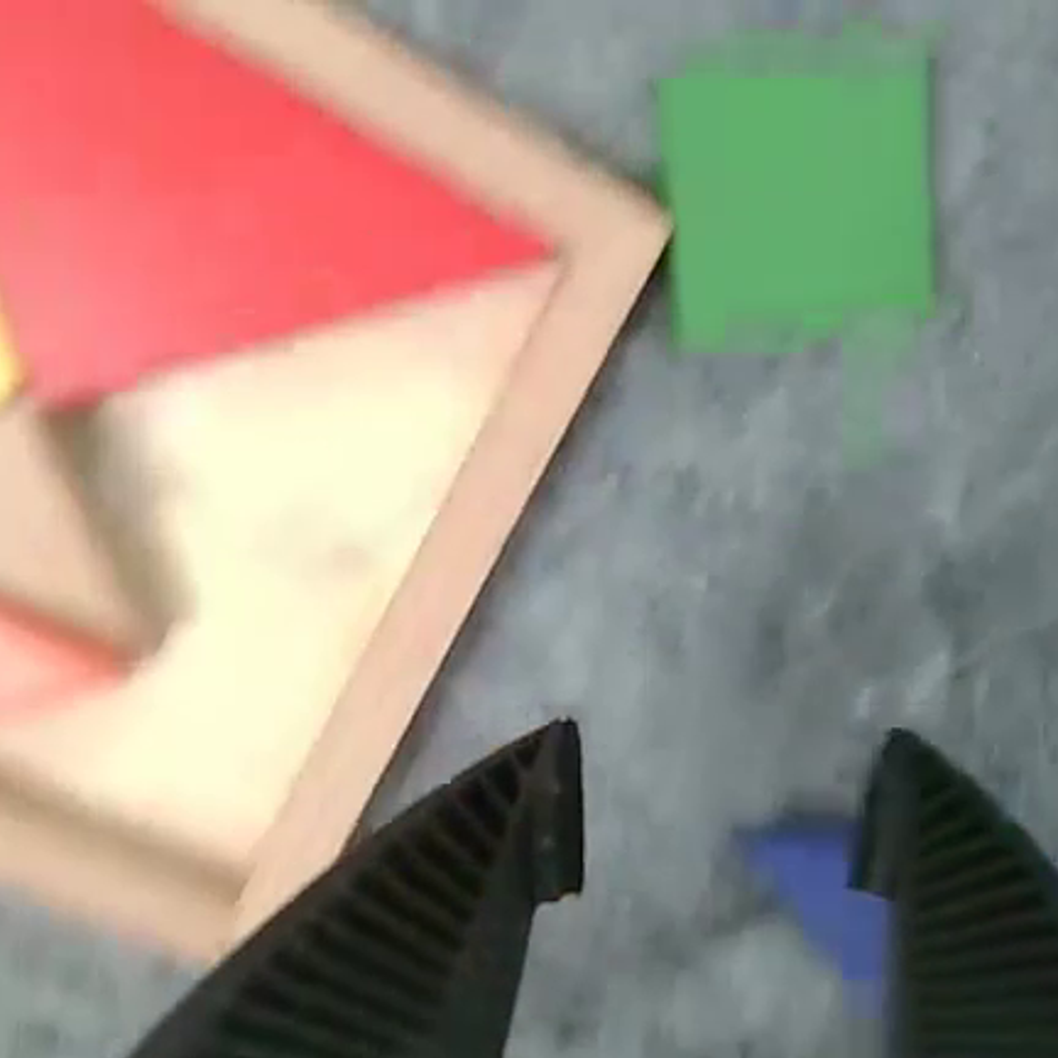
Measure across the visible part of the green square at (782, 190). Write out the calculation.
Actual size ≈ 3.8 cm
Opposite edges: (661, 193), (933, 188)
Size in the image = sqrt((933 - 661)^2 + (193 - 188)^2) = 272 px
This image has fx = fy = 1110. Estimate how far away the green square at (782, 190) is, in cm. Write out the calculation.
Distance from the camera = focal length * actual size / size in the image = 1110 * 3.8 / 272 = 15.5 cm
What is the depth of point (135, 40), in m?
0.14
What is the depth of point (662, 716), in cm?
17.5
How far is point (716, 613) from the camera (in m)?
0.17
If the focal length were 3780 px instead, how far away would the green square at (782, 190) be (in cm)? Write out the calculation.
Distance from the camera = focal length * actual size / size in the image = 3780 * 3.8 / 272 = 52.8 cm
